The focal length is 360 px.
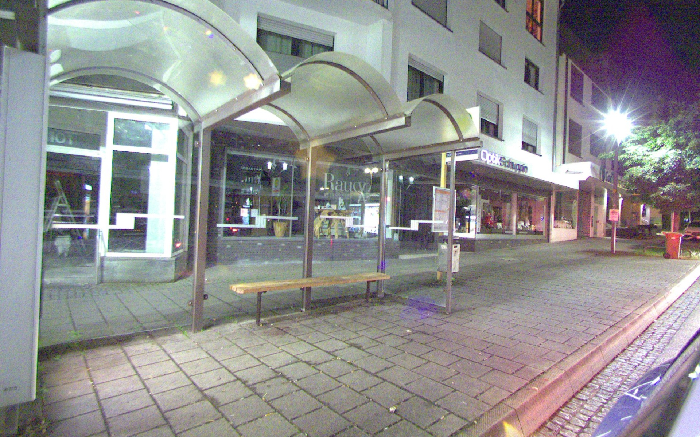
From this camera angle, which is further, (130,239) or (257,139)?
(257,139)

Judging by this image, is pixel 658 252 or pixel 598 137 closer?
pixel 658 252

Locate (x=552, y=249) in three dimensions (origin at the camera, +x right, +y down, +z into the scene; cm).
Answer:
(838, 136, 1462)

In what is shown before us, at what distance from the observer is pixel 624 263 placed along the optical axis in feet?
34.2

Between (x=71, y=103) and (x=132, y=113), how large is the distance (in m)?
0.99

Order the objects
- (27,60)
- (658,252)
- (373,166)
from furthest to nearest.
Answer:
1. (658,252)
2. (373,166)
3. (27,60)

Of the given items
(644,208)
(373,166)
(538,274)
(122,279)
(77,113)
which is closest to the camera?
(122,279)

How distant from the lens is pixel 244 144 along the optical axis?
8978mm

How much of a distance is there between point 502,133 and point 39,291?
1528 cm

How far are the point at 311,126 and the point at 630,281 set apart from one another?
736 cm

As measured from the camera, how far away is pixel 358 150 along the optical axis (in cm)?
1024

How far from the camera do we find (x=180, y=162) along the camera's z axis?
8004mm

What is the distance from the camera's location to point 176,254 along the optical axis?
285 inches

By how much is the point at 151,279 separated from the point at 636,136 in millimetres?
18688

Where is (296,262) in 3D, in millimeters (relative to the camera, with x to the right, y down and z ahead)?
(-1261, 1201, 9430)

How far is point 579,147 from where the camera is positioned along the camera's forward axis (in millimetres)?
20182

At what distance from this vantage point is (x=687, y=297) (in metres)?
6.92

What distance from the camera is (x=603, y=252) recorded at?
13796 mm

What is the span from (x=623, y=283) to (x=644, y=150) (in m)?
10.9

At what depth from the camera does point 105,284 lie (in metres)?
6.21

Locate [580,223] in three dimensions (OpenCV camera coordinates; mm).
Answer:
(15333, 592, 23637)

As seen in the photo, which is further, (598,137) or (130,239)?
(598,137)

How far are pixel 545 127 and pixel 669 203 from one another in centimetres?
603
